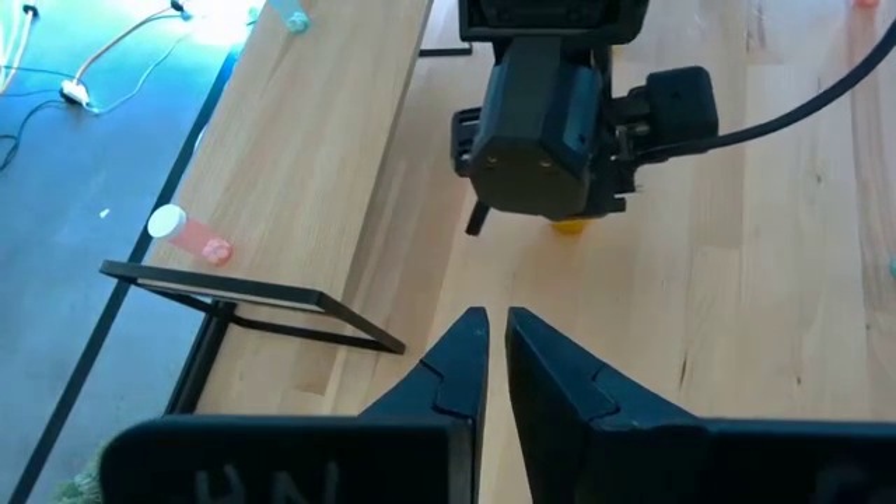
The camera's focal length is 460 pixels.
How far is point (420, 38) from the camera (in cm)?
43.2
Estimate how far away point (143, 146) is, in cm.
184.7
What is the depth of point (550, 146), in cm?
19.5
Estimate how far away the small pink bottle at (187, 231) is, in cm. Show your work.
Actual size ~ 6.5 cm
Edge pixels: (151, 215), (231, 251)
Size in pixels = sqrt((231 - 151)**2 + (251 - 215)**2) = 88 px
Distance from the camera = focal length * actual size / size in pixels = 460 * 6.5 / 88 = 34.0 cm
